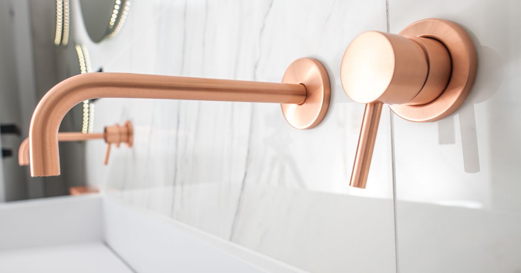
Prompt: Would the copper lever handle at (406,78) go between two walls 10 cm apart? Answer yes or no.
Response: yes

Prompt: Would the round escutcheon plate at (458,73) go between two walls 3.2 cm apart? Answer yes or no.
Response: no

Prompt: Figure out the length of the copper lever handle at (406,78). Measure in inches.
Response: 4.7 in

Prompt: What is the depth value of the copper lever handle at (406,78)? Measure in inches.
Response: 12.2 in

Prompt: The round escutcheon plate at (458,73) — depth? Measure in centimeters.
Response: 33.4 cm

